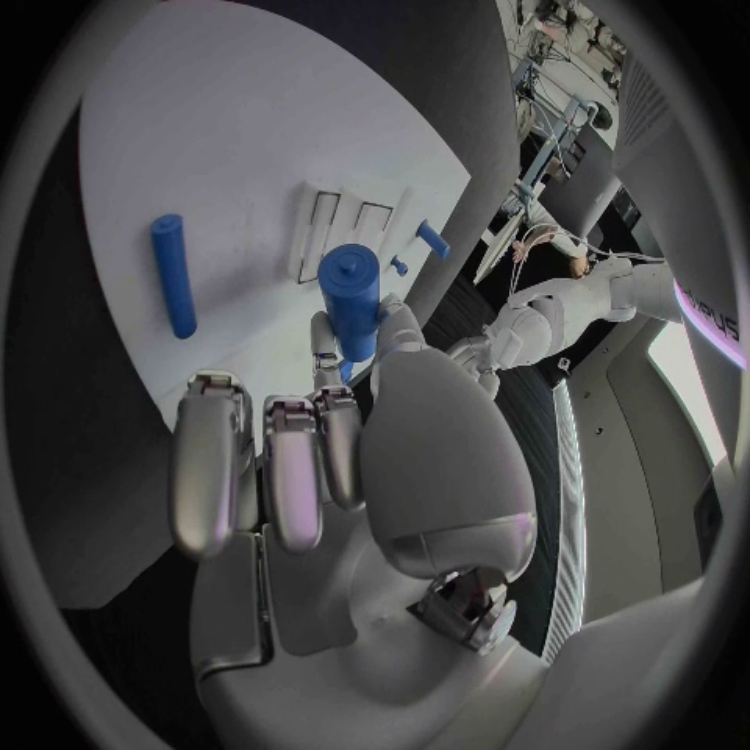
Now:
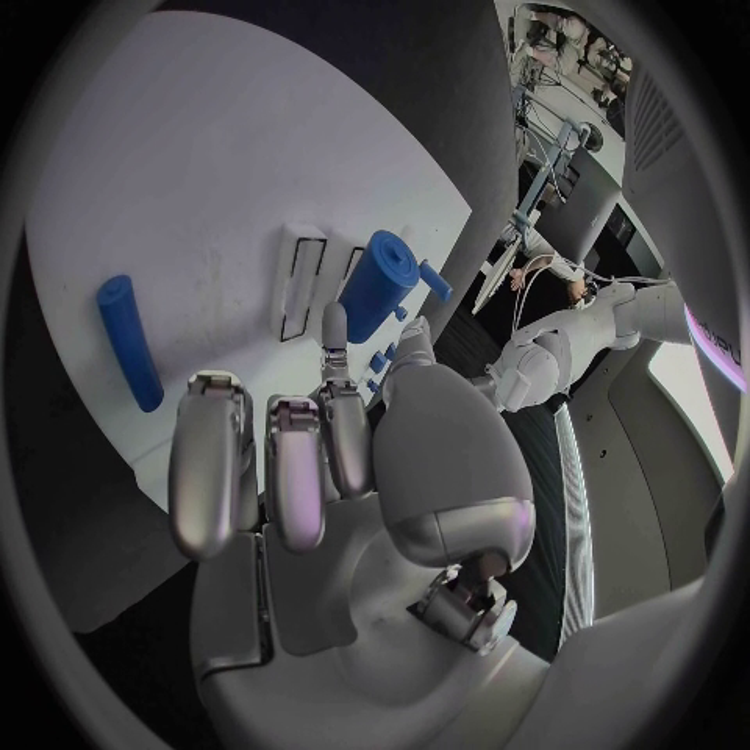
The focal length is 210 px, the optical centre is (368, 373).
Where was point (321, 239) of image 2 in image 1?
[336, 194]
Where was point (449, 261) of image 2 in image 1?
[449, 224]
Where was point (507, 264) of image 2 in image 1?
[509, 235]
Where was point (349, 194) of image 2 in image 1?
[359, 157]
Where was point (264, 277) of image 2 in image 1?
[287, 225]
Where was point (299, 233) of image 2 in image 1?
[318, 187]
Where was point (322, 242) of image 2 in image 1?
[337, 197]
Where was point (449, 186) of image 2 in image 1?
[448, 153]
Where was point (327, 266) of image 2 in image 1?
[340, 217]
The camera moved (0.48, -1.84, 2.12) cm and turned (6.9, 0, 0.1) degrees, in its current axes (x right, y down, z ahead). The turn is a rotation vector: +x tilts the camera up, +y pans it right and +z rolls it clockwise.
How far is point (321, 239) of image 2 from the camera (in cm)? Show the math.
In image 1: (336, 194)
Lens distortion: too large to triangulate
Depth: about 9.9 cm
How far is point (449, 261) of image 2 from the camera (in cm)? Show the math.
In image 1: (449, 224)
Lens distortion: too large to triangulate
Depth: about 33.3 cm
